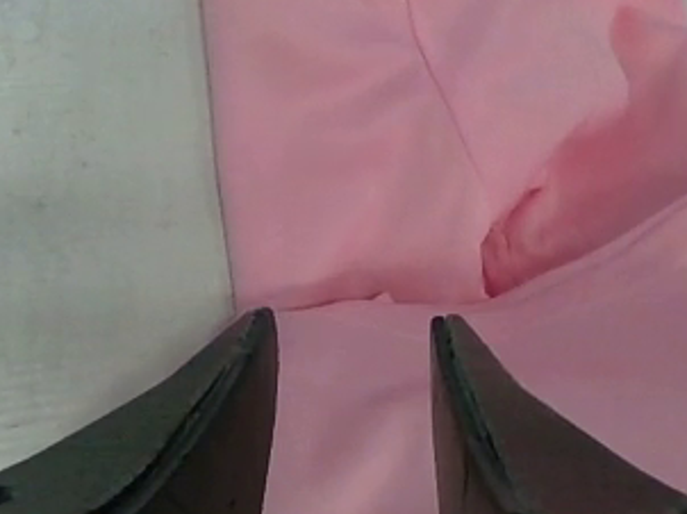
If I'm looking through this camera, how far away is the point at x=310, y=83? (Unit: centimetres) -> ~33.5 cm
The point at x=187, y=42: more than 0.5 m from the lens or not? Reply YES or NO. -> NO
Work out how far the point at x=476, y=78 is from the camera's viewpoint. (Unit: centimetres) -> ~36.7 cm
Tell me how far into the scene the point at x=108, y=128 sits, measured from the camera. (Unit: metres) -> ~0.308 m
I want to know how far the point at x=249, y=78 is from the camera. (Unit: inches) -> ~12.8 in
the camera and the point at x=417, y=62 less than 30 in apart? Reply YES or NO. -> YES
